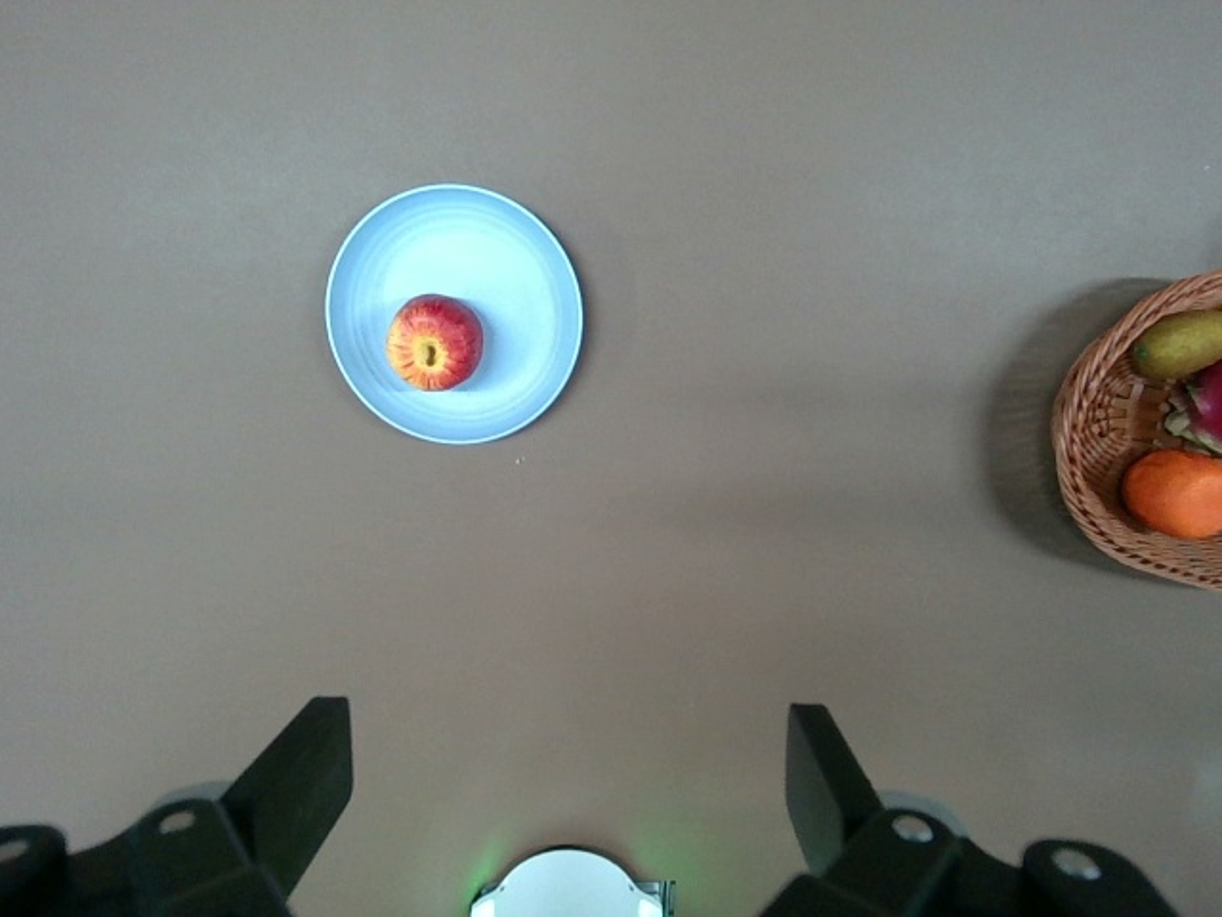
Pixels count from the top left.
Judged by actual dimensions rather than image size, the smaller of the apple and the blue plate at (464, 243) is the apple.
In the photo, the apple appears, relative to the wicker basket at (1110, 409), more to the left.
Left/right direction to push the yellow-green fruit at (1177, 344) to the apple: left.
